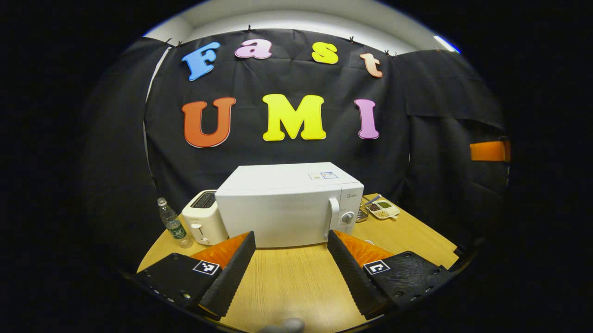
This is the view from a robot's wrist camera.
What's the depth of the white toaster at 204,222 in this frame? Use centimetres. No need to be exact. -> 35 cm
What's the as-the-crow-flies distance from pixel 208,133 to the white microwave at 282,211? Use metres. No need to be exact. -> 0.59 m
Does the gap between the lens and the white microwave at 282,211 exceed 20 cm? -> Yes
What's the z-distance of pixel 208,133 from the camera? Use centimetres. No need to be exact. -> 64 cm
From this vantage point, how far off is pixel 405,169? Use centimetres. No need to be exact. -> 87 cm
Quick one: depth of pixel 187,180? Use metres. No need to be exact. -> 0.64 m
